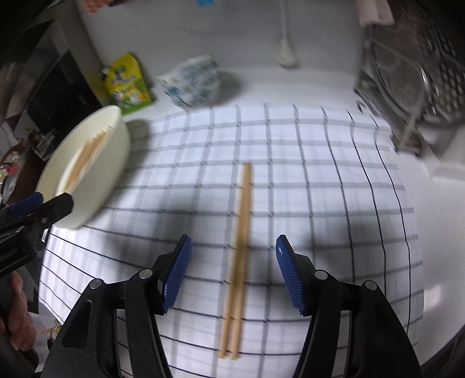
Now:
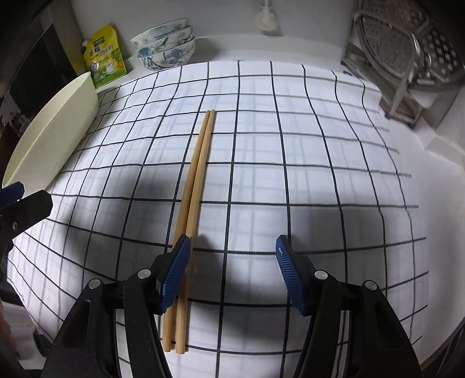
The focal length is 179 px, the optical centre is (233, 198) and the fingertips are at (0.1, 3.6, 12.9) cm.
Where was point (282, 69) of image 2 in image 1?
[305, 115]
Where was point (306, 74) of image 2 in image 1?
[325, 118]
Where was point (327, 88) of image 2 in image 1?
[344, 132]
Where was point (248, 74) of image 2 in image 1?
[274, 116]
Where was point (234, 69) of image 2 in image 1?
[261, 113]
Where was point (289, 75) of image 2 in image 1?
[311, 119]
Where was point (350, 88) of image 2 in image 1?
[365, 130]
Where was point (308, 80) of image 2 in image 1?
[328, 126]
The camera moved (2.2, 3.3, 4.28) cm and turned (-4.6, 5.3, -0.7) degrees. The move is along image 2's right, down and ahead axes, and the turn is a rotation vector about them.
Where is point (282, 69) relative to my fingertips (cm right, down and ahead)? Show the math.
Same point in image 1: (305, 115)
Lens distortion: too large to triangulate
Depth by eye ~ 19.7 cm
Right of the camera ~ 6.9 cm
Down from the camera ~ -18.2 cm
From the fingertips = (right, down, depth) - fingertips = (6.9, -18.2, 19.7) - (0.1, 3.6, 12.9) = (6.8, -21.8, 6.8) cm
Between the fingers? no
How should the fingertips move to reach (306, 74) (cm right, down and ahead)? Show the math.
Same point in image 1: (325, 118)
Lens distortion: too large to triangulate
Depth by eye ~ 19.2 cm
Right of the camera ~ 10.2 cm
Down from the camera ~ -17.4 cm
From the fingertips = (right, down, depth) - fingertips = (10.2, -17.4, 19.2) - (0.1, 3.6, 12.9) = (10.1, -21.0, 6.3) cm
Between the fingers? no
